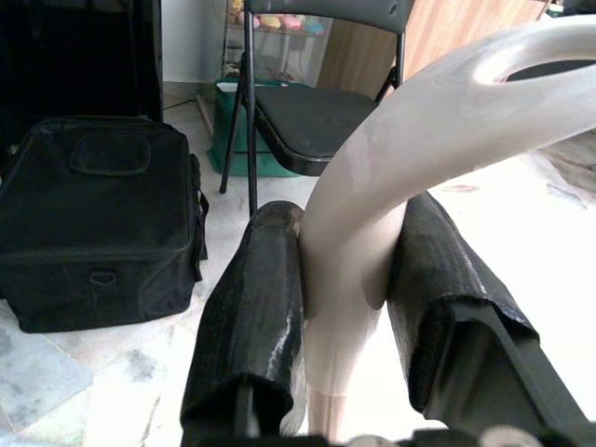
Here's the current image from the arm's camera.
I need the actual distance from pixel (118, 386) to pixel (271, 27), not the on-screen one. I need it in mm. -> 1191
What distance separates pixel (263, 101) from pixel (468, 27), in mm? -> 886
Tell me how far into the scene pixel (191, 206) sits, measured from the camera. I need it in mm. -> 828
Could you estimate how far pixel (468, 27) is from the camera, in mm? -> 1315
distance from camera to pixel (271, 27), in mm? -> 1318
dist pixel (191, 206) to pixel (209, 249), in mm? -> 252
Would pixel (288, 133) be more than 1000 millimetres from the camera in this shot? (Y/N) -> N
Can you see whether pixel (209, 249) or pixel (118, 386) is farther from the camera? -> pixel (209, 249)
